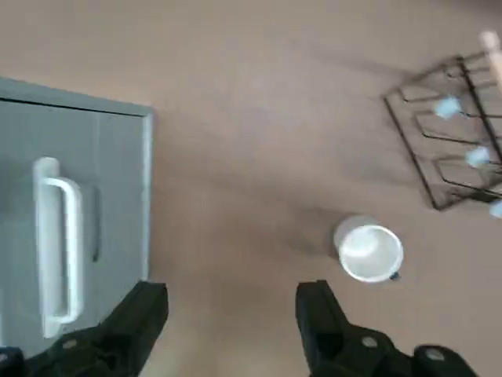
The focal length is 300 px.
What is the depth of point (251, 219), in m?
0.576
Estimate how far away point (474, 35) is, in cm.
48.9
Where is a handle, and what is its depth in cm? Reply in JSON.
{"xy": [74, 219], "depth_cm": 31.9}
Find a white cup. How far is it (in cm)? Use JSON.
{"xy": [370, 250], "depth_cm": 54.3}
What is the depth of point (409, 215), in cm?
55.1
